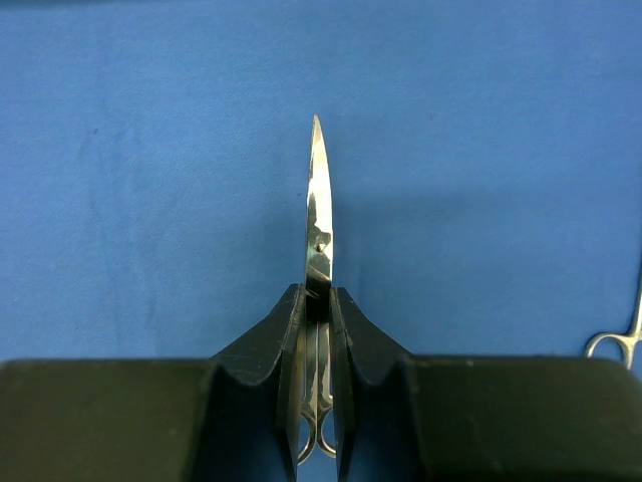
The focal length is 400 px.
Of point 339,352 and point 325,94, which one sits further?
point 325,94

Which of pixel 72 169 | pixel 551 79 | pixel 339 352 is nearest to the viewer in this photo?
pixel 339 352

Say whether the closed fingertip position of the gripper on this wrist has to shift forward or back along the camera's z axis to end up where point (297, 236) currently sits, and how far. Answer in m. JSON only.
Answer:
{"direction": "forward", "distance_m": 0.020}

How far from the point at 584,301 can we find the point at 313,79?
16.3cm

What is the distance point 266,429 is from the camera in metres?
0.058

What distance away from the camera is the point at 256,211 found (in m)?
0.167

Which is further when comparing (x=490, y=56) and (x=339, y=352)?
(x=490, y=56)

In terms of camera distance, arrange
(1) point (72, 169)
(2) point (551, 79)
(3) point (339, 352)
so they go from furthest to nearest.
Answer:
(2) point (551, 79), (1) point (72, 169), (3) point (339, 352)

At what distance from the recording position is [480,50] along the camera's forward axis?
0.572ft

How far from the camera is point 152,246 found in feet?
0.534

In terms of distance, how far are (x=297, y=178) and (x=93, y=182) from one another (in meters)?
0.083

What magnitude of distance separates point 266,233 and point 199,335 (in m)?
0.052

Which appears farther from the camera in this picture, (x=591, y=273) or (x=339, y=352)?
(x=591, y=273)

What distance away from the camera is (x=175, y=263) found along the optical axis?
0.539ft

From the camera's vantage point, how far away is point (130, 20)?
15.7 cm

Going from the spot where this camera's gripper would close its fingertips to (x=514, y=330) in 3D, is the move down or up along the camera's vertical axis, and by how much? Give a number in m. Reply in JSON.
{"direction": "down", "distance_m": 0.024}

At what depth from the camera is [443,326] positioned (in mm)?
179

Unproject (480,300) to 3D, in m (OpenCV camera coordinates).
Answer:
(0.074, 0.028, 0.181)

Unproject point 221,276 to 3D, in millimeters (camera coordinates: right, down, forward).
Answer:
(-41, 16, 167)

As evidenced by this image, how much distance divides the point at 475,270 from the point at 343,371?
0.420 feet

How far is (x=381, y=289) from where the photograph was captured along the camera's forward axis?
0.175 meters

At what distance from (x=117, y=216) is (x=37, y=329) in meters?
0.057

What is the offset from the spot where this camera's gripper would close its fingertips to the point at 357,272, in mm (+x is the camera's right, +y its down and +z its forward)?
(20, -4, 24)

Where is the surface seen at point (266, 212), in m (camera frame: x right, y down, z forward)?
(-0.022, -0.011, 0.167)

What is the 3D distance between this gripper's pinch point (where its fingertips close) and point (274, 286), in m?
0.026

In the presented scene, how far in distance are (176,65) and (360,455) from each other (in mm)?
158

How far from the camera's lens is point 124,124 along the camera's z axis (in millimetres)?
159
